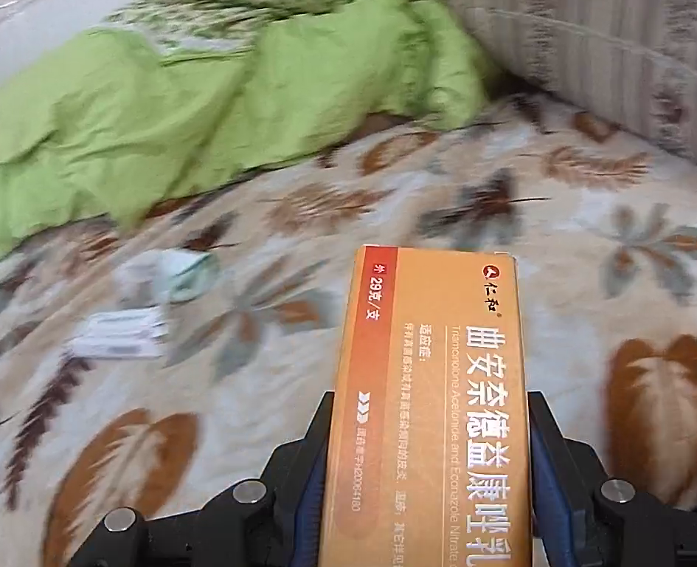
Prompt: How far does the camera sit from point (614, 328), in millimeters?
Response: 278 millimeters

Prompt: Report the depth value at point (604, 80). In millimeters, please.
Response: 531 millimeters

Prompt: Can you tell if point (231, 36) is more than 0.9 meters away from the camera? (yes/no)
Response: no

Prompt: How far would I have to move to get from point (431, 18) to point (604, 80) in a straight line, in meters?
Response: 0.357 meters

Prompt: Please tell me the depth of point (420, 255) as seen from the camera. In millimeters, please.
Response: 123 millimeters

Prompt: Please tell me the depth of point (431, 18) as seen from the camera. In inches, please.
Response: 28.9 inches

